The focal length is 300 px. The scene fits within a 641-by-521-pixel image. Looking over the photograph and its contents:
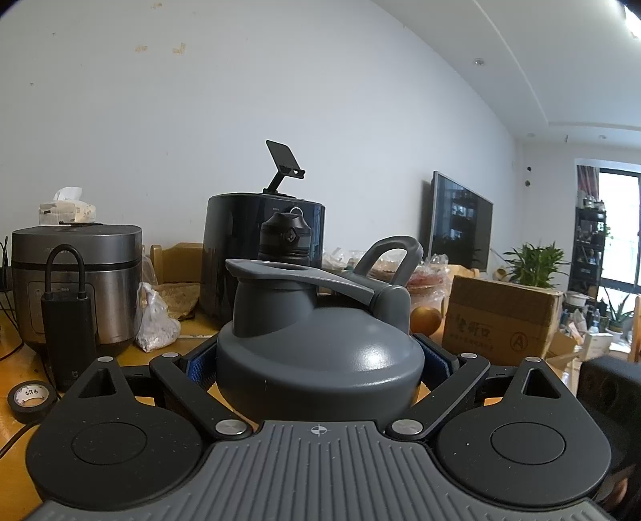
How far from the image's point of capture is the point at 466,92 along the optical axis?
182.7 cm

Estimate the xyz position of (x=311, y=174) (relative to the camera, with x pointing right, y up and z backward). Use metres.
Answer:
(-0.028, 0.384, -1.157)

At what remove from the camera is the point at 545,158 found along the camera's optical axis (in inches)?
94.86

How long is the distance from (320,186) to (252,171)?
0.30 meters

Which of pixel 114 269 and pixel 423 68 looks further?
pixel 423 68

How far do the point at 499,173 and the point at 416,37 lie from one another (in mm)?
1502

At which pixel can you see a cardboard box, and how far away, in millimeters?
(501,325), 511 millimeters

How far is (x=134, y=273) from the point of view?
42.0cm

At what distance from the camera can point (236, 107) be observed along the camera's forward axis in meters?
0.92

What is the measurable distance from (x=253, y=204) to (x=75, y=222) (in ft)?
1.17

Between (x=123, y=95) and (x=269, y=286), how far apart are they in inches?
39.54

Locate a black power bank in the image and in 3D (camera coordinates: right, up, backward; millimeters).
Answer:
[68,333], at (-306, -77, -263)

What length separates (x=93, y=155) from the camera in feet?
2.18

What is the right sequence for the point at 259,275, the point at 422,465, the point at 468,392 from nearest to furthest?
1. the point at 422,465
2. the point at 468,392
3. the point at 259,275

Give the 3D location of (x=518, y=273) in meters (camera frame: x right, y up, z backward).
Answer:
(1.426, -0.022, -1.791)

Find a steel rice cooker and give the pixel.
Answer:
(71, 285)

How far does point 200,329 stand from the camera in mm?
596

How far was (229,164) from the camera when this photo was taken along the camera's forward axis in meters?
0.95

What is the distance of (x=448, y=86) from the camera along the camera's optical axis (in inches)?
65.32

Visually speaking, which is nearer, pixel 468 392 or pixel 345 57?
pixel 468 392
